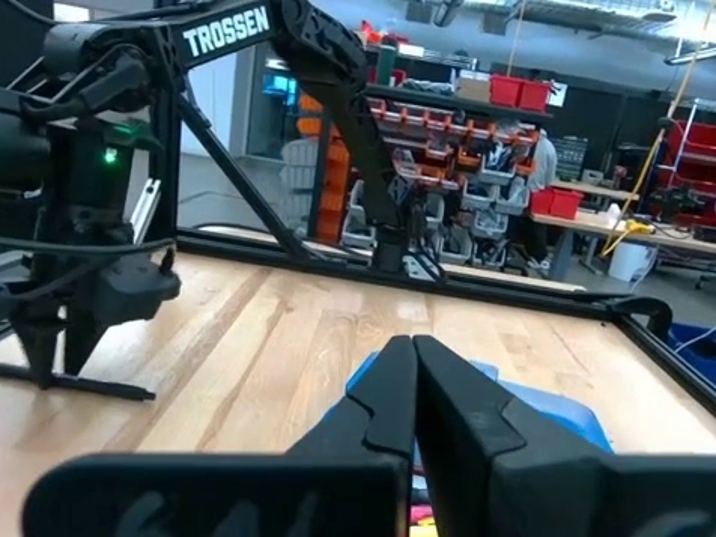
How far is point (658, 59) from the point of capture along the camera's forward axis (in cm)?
461.0

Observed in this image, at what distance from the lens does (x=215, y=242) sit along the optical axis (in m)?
0.784

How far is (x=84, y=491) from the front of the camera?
0.034m

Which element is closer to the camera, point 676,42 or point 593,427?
point 593,427

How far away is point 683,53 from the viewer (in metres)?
4.593

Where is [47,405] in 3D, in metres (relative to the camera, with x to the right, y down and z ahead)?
(-0.241, 0.106, 0.377)

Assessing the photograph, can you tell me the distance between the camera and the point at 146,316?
0.380 m

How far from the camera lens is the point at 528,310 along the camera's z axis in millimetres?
767

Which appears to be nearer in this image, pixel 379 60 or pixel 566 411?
pixel 566 411

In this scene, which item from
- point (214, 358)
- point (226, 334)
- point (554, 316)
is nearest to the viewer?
point (214, 358)

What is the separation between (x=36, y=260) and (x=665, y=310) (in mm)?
833

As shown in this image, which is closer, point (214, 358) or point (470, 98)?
point (214, 358)

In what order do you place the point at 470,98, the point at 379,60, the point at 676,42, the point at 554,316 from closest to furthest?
the point at 554,316 < the point at 470,98 < the point at 379,60 < the point at 676,42

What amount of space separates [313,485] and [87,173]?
1.196ft

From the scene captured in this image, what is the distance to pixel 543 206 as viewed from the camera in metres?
2.433

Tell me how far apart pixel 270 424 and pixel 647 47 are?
5.559 metres

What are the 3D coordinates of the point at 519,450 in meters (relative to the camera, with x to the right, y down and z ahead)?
(0.019, 0.021, 0.057)

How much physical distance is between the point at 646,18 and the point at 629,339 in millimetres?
5109

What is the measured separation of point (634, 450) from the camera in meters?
0.448

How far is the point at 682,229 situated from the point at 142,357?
2.971 m

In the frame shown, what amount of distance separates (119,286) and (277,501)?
36.7 cm

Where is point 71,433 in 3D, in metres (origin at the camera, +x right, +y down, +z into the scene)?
(-0.207, 0.120, 0.352)

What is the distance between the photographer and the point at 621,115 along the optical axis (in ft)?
14.519
